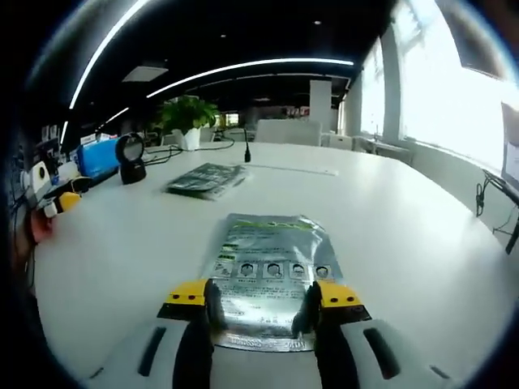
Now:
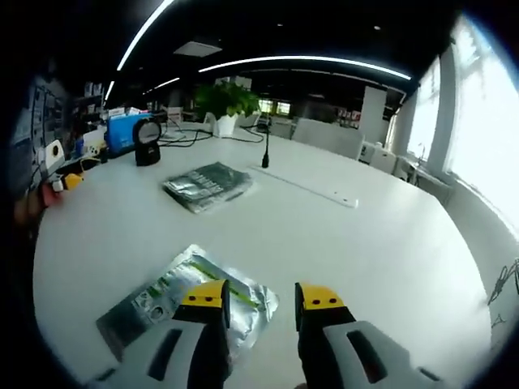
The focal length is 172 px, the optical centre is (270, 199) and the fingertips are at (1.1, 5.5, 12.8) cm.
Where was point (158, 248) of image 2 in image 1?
[192, 236]
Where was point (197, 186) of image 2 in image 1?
[202, 181]
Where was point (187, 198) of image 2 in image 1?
[199, 189]
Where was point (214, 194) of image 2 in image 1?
[221, 183]
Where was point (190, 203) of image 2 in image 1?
[205, 192]
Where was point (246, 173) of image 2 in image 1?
[239, 166]
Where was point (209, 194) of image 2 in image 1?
[216, 184]
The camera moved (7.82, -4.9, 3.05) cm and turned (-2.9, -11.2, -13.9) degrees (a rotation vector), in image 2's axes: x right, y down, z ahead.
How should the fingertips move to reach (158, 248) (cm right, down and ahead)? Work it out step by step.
Match in image 1: (192, 236)
Lens distortion: too large to triangulate
Depth by eye ≈ 16.8 cm
Right of the camera ≈ -13.3 cm
Down from the camera ≈ 5.8 cm
Offset = (right, down, depth) - fingertips = (-13.3, 5.8, 16.8) - (1.1, 5.5, 12.8) = (-14.4, 0.3, 4.0) cm
Would the fingertips close on that exact spot? no
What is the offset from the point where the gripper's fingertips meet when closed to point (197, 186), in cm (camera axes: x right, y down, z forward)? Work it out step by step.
Match in image 1: (202, 181)
Lens distortion: small
With the camera's turn undone = (202, 181) rotated by (2.9, 11.2, 13.9) degrees = (245, 162)
Disparity in x = 245 - 197 = 48 px
Pixels from centre = 245 - 270 = -25 px
Depth = (focal length * move right - pixels from centre * move ahead) / disparity = (172 * 7.82 - (-25) * 3.05) / 48 = (1345.04 - (-76.25)) / 48 = 1421.29 / 48 = 29.6 cm
Right of the camera ≈ -13.3 cm
Down from the camera ≈ -2.4 cm
Offset = (right, down, depth) - fingertips = (-13.3, -2.4, 29.6) - (1.1, 5.5, 12.8) = (-14.4, -7.9, 16.8) cm
Would the fingertips close on that exact spot? no
